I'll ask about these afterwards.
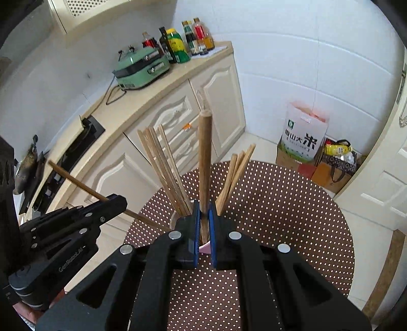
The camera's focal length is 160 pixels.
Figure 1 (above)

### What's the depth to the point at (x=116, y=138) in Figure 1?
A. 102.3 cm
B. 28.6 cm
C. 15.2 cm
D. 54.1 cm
D.

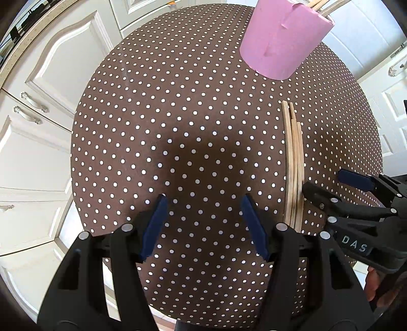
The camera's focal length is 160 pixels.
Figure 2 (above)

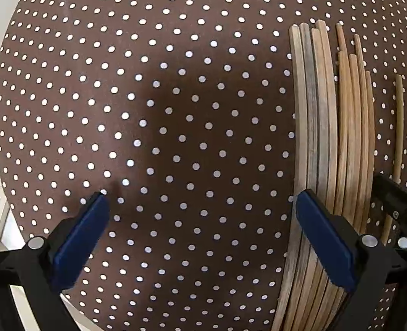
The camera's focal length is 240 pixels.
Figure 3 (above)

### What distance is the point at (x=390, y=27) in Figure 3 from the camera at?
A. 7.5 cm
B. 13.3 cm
B.

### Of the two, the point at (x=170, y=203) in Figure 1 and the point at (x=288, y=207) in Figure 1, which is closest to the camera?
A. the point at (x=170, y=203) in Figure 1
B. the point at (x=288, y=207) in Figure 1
B.

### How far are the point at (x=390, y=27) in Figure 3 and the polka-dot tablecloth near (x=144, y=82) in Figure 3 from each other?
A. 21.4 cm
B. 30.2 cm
A.

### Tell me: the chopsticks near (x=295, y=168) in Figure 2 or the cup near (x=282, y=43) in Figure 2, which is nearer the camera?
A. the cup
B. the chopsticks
A.

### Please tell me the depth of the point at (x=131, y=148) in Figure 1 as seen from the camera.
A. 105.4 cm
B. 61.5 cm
B.

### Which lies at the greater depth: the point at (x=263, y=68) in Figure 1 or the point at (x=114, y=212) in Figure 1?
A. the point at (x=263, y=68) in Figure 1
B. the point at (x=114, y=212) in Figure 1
A.

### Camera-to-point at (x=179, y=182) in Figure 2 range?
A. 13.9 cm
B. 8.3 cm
A.

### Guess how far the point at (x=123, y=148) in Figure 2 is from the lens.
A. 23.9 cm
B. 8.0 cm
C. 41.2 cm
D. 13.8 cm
D.

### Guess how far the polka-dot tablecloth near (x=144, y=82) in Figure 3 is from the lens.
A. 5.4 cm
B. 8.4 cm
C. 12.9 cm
C.

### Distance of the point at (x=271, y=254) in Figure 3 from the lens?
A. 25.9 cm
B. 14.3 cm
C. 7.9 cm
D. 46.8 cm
B.

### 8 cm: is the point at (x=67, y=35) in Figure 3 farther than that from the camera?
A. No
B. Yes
B.

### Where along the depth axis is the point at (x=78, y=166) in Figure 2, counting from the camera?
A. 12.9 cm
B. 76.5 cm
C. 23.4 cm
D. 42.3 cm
A.

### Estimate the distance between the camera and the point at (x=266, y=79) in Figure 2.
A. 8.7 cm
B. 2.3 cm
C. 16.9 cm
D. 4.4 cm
C.

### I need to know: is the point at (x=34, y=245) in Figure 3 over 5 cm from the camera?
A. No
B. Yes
B.

